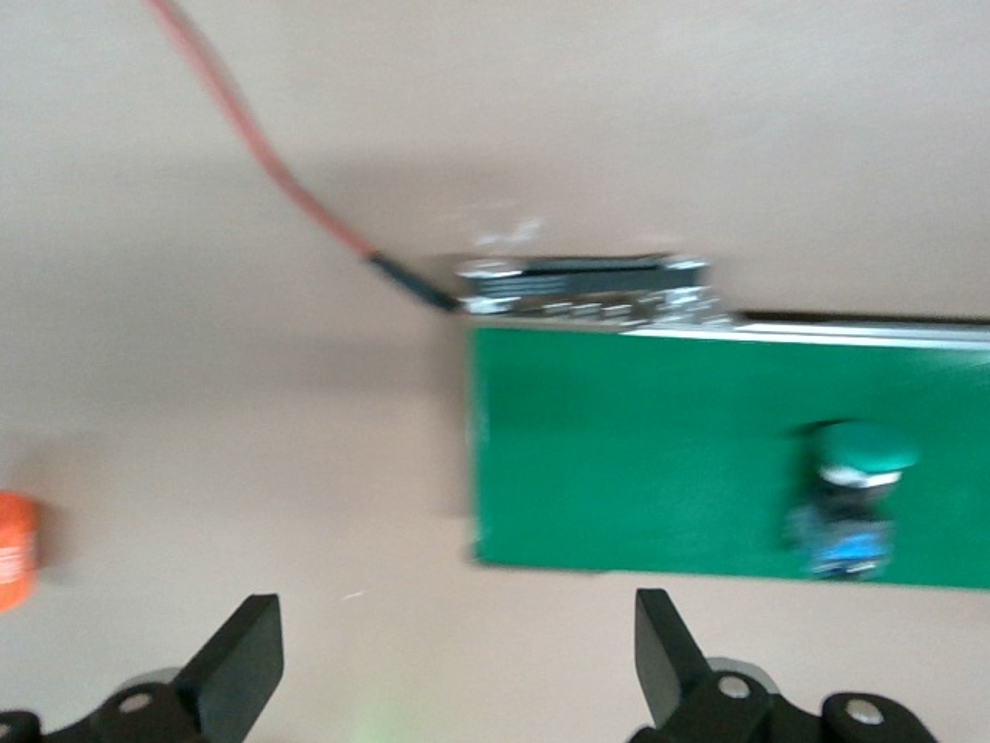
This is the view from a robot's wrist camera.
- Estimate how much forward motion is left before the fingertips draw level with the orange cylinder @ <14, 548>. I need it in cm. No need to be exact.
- roughly 25 centimetres
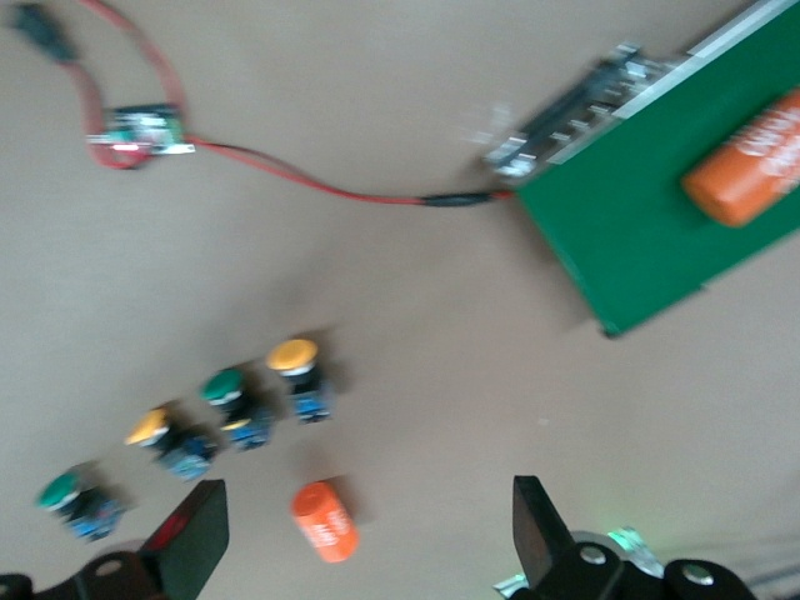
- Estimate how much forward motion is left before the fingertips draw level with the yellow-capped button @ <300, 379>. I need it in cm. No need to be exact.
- roughly 27 centimetres
